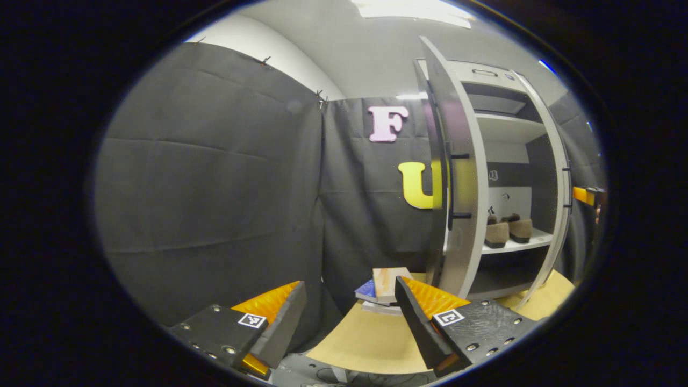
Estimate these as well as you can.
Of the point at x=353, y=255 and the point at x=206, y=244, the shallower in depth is the point at x=206, y=244.
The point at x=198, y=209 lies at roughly 18 in from the camera.
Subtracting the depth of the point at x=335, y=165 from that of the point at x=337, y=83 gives 48 in.
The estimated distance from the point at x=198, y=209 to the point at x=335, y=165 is 34 in.
